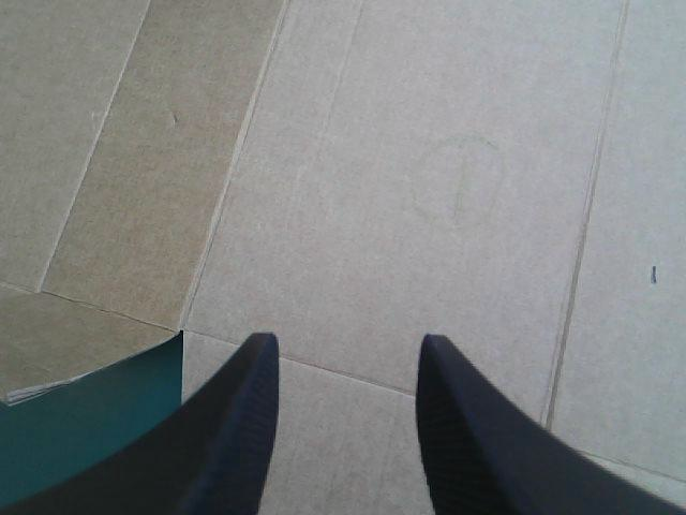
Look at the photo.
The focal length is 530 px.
When you look at this picture and think about how far things are from the camera, which would you say is nearer, point (455, 400) or point (682, 451)? Use a full sentence.
Answer:
Between point (682, 451) and point (455, 400), the nearer to the camera turns out to be point (455, 400).
When you look at this picture and think about how far things are from the camera, which would you say is nearer, point (551, 487) or point (316, 89)? Use a full sentence.
Answer:
Between point (316, 89) and point (551, 487), the nearer to the camera turns out to be point (551, 487).
When you look at this picture and think about how far things are from the camera, which would you say is nearer, point (438, 432) or point (359, 305)? Use a full sentence.
Answer:
Between point (359, 305) and point (438, 432), the nearer to the camera turns out to be point (438, 432).
Point (321, 235) — depth (m)? Tell me briefly.
Answer:
Judging by eye, point (321, 235) is 0.284 meters from the camera.
What is the distance between point (359, 305) and point (682, 451), measured point to point (m)? Use a full sentence.
Answer:
The actual distance between point (359, 305) and point (682, 451) is close to 0.160 meters.
Distance between point (455, 400) and point (316, 89) please
I need it in m. Use a full sentence.
Answer:
The vector from point (455, 400) to point (316, 89) has a length of 0.244 meters.
